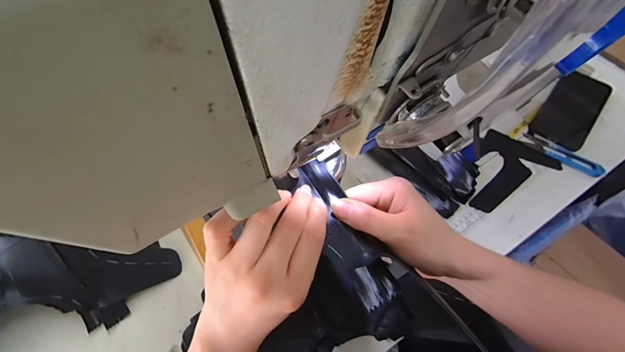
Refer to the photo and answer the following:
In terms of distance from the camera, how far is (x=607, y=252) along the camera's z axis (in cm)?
68.4

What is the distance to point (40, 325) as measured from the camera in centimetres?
38.4

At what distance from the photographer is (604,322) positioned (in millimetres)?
261

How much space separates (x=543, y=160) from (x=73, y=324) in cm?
70.2

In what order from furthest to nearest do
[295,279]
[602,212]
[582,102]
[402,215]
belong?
[602,212] > [582,102] > [402,215] > [295,279]

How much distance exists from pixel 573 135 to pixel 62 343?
0.77 m

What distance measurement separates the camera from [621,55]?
521 mm

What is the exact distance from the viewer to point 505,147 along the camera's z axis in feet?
1.52

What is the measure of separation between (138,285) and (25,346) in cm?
15.2

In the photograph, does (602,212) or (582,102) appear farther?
(602,212)

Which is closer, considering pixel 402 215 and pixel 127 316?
pixel 402 215

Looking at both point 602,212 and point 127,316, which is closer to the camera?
point 127,316

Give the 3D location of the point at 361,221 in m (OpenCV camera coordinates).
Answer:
(0.038, 0.035, 0.229)

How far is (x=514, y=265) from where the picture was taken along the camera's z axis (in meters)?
0.27

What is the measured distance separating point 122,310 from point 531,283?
1.548 feet

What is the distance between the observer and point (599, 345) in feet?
0.85

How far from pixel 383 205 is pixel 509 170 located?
324 millimetres

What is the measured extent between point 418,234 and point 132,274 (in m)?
0.37

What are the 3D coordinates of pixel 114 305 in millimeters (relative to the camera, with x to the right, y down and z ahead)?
(-262, 171, 390)

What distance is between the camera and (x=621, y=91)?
491 millimetres

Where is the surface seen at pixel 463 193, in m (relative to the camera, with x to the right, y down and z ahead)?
(0.213, 0.025, 0.416)

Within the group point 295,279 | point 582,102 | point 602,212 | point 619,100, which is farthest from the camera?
point 602,212

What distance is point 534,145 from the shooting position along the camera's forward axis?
0.46m
